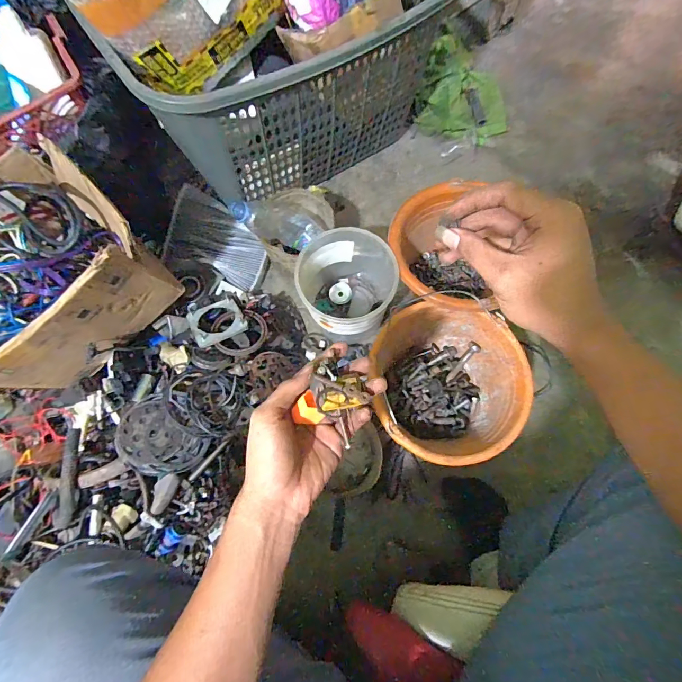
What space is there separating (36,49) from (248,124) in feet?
0.972

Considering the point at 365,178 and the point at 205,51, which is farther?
the point at 365,178

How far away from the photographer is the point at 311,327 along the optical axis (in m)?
0.794

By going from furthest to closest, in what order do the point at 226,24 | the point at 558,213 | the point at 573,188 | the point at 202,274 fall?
the point at 573,188
the point at 202,274
the point at 226,24
the point at 558,213

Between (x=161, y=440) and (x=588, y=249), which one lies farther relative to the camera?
(x=161, y=440)

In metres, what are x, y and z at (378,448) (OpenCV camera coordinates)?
(0.071, 0.202, 0.720)

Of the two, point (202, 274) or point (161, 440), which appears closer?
point (161, 440)

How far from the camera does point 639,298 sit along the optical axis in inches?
33.63

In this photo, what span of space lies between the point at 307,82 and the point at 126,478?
68.0 cm

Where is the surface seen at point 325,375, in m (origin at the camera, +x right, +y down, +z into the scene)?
(-0.013, 0.030, 0.330)

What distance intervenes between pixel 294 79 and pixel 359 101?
0.158 meters

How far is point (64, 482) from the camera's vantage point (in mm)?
582

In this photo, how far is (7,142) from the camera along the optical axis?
1.989 feet

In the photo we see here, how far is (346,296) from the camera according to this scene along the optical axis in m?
0.780

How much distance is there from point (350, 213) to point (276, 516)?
73.1cm

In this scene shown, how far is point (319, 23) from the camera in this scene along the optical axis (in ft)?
1.944

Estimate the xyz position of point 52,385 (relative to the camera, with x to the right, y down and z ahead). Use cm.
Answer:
(-48.3, 7.5, 65.9)

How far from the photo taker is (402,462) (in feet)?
2.333

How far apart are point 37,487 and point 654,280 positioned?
1.251m

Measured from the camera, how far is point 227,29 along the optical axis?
588 millimetres

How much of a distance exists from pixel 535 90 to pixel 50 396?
1220 mm

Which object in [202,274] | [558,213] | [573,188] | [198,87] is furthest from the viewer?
[573,188]

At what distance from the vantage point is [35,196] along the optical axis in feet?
2.025
